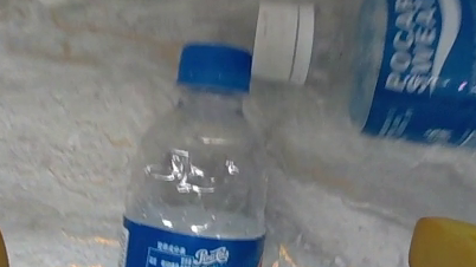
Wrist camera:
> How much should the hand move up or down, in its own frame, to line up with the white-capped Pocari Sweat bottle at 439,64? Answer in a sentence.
I'd say 0.4 in up.
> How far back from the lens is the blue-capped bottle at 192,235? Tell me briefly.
Roughly 6.3 in.
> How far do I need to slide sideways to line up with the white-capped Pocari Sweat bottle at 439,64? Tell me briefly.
From here, 2.9 in to the right.
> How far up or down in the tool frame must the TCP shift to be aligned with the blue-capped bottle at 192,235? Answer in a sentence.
You'd move 1.9 in down.
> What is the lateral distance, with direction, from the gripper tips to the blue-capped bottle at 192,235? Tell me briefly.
0.2 in to the left, more or less.
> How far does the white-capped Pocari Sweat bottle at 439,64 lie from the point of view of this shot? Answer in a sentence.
That's 5.7 in.
